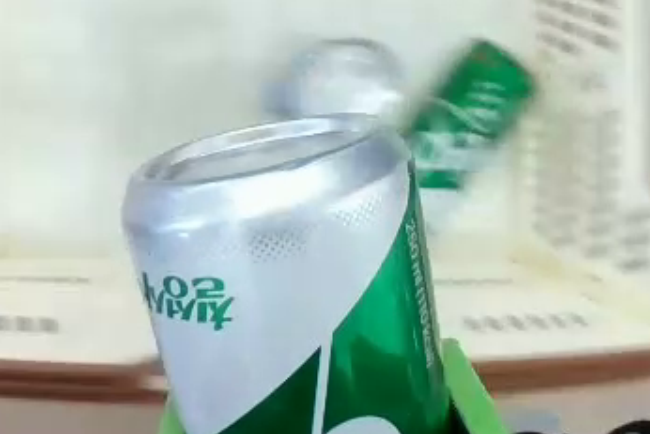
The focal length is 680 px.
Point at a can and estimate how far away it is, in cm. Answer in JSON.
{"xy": [277, 233], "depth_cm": 9.5}
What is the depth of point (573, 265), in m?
0.367
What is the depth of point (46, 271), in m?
0.386
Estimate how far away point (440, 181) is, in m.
0.390
